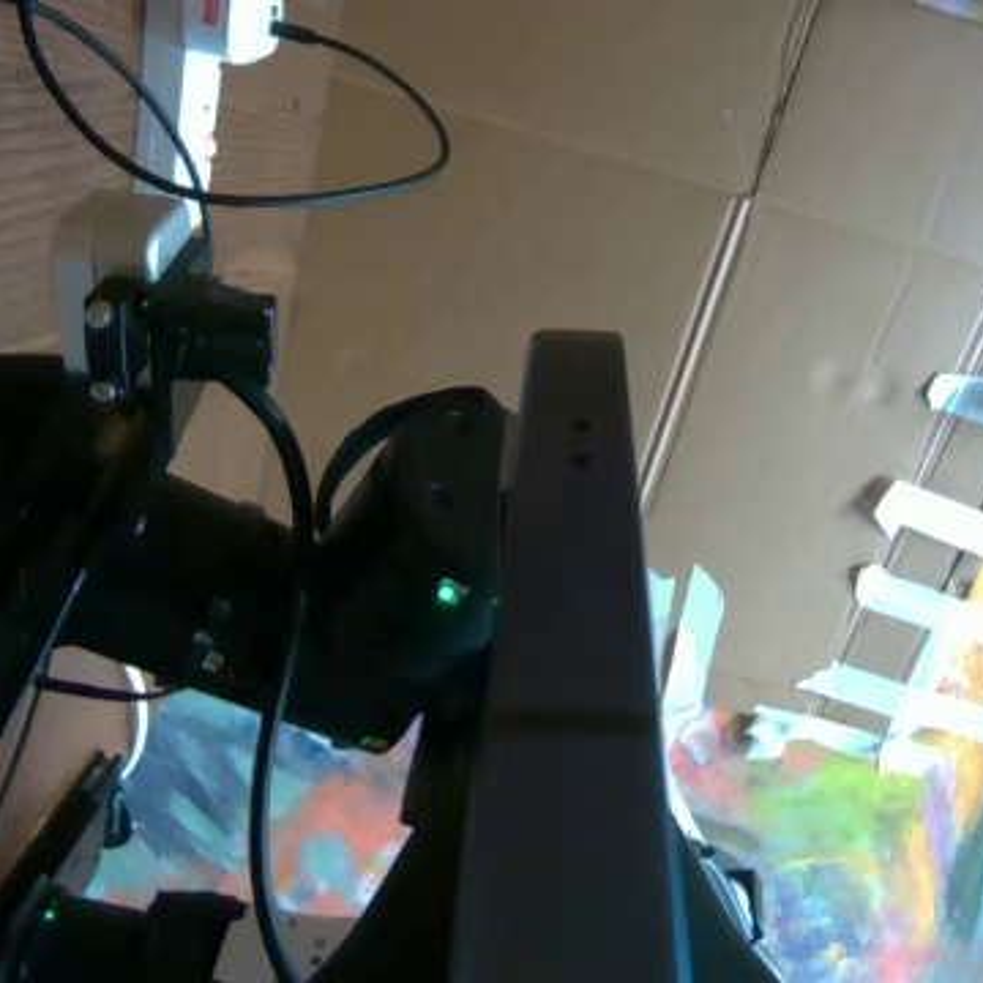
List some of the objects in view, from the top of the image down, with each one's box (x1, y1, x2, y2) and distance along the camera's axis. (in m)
- cardboard sheet: [344, 0, 792, 194], 0.873 m
- cardboard sheet: [279, 79, 729, 467], 0.923 m
- white tape strip: [661, 565, 726, 737], 1.102 m
- white tape strip: [882, 628, 967, 756], 1.125 m
- white tape strip: [751, 704, 939, 775], 1.168 m

